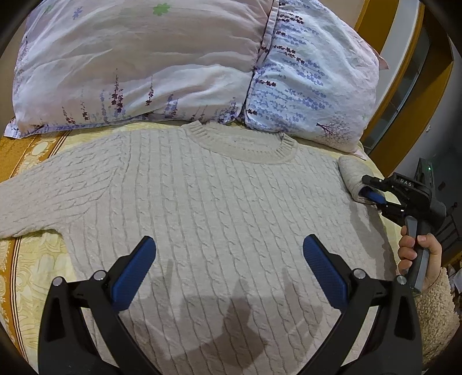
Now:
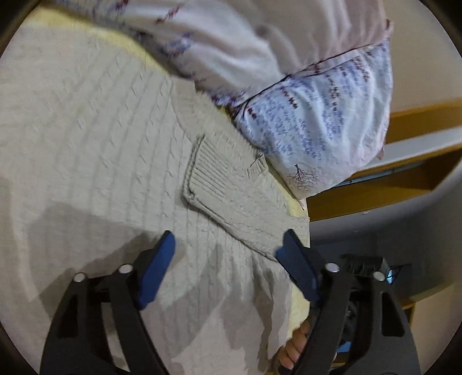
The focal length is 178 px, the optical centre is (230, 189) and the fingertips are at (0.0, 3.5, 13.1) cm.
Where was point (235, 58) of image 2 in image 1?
[207, 89]
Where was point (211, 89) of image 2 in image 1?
[213, 117]
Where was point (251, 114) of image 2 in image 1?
[252, 113]
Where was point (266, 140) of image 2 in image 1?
[277, 121]
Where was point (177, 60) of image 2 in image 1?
[177, 115]
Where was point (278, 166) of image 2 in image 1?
[304, 135]
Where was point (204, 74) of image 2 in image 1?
[200, 111]
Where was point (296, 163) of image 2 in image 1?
[315, 122]
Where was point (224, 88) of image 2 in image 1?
[220, 110]
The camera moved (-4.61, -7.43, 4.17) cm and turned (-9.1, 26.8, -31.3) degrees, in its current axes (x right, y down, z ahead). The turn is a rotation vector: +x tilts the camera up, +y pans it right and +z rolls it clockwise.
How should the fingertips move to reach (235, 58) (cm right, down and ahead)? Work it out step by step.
Same point in image 1: (207, 89)
Lens distortion: too large to triangulate
Depth by eye: about 16.8 cm
Right of the camera: about 0.6 cm
Down from the camera: about -15.4 cm
Offset = (right, down, depth) - fingertips = (0.6, -15.4, 16.8) - (0.0, 3.5, 13.1) = (0.6, -18.9, 3.7) cm
Would closing now pinch that exact spot? no
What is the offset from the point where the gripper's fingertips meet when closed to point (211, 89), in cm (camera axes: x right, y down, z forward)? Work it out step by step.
Same point in image 1: (213, 117)
Lens distortion: too large to triangulate
Depth by eye: about 20.9 cm
Right of the camera: about -2.5 cm
Down from the camera: about -13.2 cm
Offset = (right, down, depth) - fingertips = (-2.5, -13.2, 20.9) - (0.0, 3.5, 13.1) = (-2.5, -16.7, 7.8) cm
Would closing now pinch that exact spot? no
